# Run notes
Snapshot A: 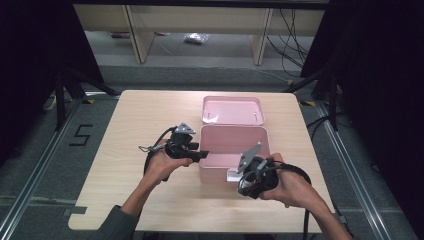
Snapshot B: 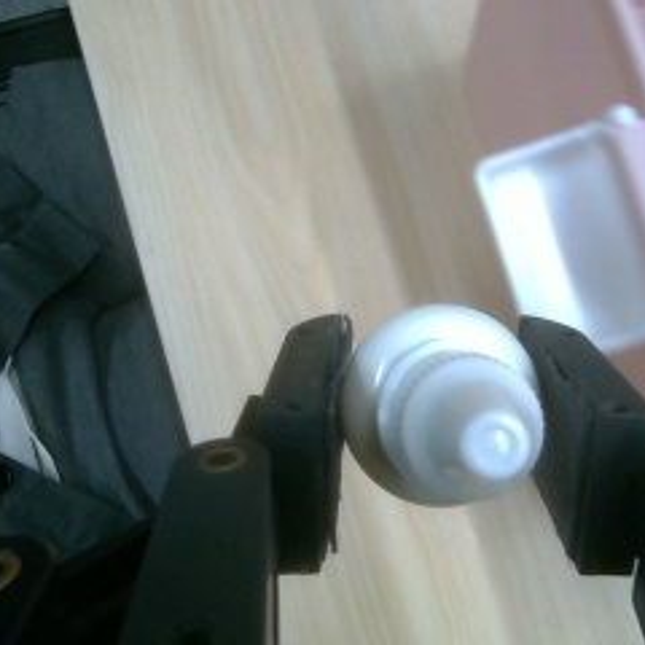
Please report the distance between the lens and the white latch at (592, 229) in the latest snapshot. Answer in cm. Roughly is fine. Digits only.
12
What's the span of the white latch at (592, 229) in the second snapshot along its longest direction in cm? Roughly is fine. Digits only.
5
